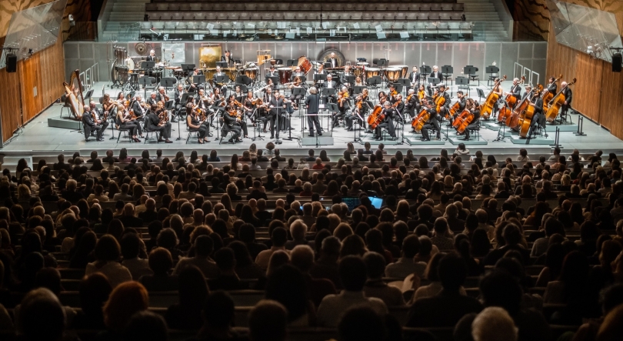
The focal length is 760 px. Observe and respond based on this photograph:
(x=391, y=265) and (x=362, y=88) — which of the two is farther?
(x=362, y=88)

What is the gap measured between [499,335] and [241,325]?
97.9 inches

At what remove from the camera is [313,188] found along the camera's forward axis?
43.2 ft

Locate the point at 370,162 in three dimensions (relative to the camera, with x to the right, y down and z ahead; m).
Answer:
(1.24, -0.16, 15.91)

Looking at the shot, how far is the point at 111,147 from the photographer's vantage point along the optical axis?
20438 mm

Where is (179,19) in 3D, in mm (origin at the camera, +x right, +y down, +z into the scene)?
(-5688, -6500, 32656)

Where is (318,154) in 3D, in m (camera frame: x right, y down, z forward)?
(0.17, -0.43, 19.97)

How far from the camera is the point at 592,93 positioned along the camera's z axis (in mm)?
24234

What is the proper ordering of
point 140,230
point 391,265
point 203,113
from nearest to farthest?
point 391,265, point 140,230, point 203,113

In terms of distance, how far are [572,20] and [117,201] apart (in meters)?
18.3

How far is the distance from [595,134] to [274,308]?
2038cm

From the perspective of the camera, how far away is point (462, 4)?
1312 inches

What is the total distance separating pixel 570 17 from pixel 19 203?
19.1m

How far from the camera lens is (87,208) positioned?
1095 centimetres

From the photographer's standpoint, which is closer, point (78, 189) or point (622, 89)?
point (78, 189)

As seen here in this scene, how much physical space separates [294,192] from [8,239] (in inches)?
214

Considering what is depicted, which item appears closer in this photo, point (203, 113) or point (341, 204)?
point (341, 204)

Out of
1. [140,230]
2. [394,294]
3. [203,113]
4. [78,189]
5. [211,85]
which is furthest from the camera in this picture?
[211,85]

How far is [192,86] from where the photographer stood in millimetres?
22875

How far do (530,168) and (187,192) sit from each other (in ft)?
22.9

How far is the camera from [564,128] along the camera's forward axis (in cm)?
2277

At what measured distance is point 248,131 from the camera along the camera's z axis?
22797 mm

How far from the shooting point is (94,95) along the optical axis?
1089 inches
